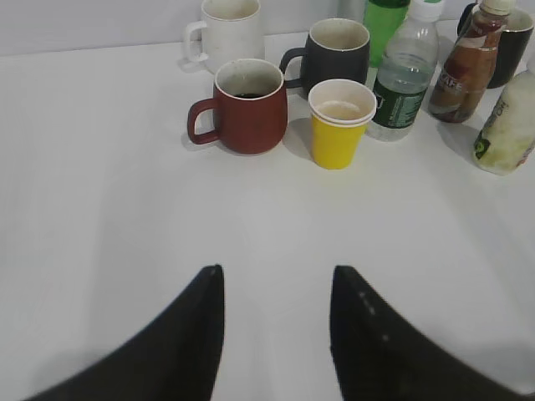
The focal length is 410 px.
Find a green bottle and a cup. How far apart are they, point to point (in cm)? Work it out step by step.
Green bottle: at (385, 14), depth ≈ 55.7 cm
Cup: at (231, 24), depth ≈ 53.7 cm
Gap across the image ≈ 20.7 cm
Depth gap = 55.7 - 53.7 = 2.0 cm
Distance = √(gap across the image² + depth gap²) = √(20.7² + 2.0²) = 20.8 cm
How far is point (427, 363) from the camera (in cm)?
7.2
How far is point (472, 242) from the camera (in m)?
0.411
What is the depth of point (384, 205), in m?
0.440
